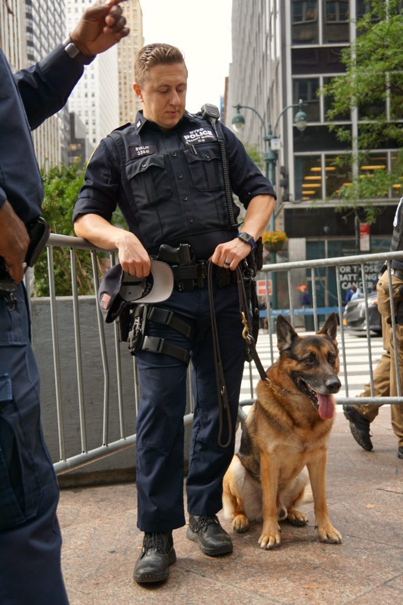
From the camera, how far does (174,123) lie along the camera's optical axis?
3098mm

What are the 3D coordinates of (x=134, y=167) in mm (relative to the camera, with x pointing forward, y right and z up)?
(3031, -319, 639)

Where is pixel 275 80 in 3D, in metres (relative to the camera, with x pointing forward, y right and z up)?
(36.25, 4.21, 12.59)

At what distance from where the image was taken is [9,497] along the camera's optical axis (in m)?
1.41

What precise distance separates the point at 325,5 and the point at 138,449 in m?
35.1

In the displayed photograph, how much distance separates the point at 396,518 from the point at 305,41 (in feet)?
110

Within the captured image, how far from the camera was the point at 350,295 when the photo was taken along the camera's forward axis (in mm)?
10727

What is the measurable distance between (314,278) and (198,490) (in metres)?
2.11

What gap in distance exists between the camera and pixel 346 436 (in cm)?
588

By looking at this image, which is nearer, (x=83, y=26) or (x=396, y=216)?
(x=83, y=26)

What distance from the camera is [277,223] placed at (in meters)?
35.7

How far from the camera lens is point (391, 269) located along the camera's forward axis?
15.3 feet

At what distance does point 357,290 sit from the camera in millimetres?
6867

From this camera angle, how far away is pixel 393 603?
250 cm

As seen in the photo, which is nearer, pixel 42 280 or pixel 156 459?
pixel 156 459

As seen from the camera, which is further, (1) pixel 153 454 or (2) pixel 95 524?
(2) pixel 95 524

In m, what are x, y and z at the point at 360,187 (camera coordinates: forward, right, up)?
(24.55, 6.11, 4.40)

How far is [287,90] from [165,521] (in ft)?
109

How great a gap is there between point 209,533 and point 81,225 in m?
1.63

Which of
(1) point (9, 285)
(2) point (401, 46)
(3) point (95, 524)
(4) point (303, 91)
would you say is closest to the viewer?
(1) point (9, 285)

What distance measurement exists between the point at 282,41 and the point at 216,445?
33.7 meters

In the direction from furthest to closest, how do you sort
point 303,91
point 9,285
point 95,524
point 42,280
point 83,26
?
point 303,91
point 42,280
point 95,524
point 83,26
point 9,285

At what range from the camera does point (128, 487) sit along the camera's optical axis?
4438 mm
